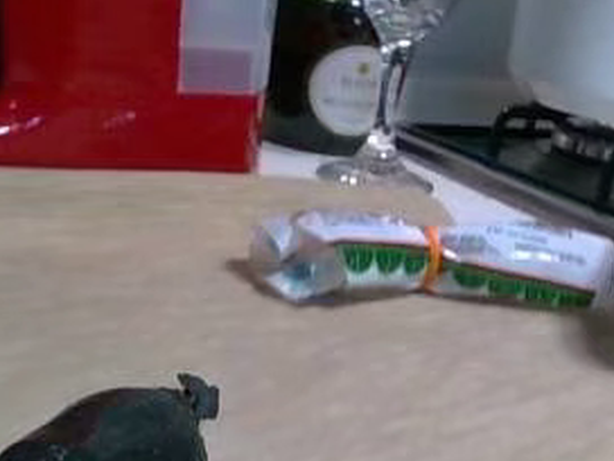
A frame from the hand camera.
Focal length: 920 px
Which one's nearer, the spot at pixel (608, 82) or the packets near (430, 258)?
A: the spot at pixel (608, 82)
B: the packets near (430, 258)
B
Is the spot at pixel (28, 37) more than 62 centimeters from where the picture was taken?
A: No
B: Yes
A
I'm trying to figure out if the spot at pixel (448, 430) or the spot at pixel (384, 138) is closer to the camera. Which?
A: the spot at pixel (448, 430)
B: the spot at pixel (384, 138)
A
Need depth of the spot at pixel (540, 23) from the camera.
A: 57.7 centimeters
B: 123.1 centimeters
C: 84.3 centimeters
A
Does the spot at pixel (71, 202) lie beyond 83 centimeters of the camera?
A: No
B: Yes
A
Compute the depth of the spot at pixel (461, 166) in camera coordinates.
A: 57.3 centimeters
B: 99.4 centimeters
A
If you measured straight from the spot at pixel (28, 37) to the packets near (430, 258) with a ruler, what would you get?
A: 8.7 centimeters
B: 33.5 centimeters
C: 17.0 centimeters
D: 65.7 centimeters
C
